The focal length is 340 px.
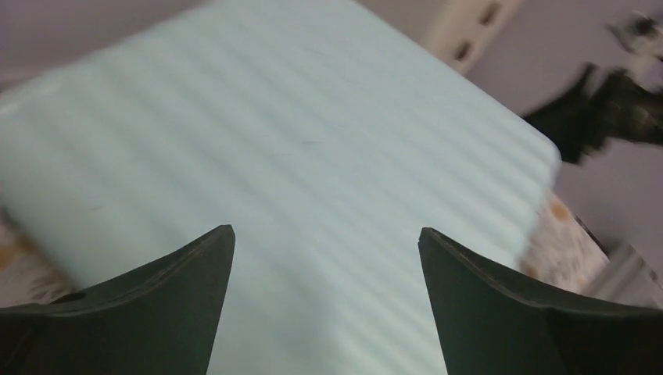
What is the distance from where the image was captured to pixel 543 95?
69.1 cm

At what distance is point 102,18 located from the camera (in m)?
0.50

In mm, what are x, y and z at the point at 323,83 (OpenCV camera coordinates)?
(-9, -100, 310)

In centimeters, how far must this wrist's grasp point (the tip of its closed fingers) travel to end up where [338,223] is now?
9.9

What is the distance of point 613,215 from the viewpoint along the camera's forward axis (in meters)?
0.68

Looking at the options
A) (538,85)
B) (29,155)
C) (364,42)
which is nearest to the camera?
(29,155)

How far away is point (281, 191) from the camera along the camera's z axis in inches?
9.71

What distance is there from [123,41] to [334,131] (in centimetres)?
18.7

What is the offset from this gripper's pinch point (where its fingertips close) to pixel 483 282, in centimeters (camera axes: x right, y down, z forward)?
(4.2, 0.5, -6.1)

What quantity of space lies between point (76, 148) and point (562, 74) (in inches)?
30.67

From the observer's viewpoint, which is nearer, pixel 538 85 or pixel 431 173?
pixel 431 173

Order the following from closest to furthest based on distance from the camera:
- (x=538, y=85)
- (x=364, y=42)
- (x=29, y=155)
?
(x=29, y=155) < (x=364, y=42) < (x=538, y=85)

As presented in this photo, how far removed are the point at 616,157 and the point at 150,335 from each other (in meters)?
0.81

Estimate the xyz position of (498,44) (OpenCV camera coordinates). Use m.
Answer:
(0.358, -0.319, 0.722)

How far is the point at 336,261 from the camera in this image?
0.778 feet

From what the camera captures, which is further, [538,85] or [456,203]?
[538,85]

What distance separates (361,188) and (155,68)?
19.1cm

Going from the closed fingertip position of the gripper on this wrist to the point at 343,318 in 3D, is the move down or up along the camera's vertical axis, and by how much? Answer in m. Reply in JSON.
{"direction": "down", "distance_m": 0.067}

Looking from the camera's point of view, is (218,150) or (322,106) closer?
(218,150)

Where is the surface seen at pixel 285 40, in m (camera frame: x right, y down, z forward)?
(-0.046, -0.146, 0.324)

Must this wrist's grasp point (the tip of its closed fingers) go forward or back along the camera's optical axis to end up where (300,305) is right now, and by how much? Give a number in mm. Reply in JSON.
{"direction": "forward", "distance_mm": 72}

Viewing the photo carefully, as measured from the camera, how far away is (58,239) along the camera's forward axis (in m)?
0.19

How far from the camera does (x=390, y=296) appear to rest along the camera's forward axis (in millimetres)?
239

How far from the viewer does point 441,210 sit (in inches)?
10.94

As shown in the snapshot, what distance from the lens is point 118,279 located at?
0.09m

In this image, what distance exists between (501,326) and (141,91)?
0.908 ft

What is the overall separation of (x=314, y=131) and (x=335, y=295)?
133mm
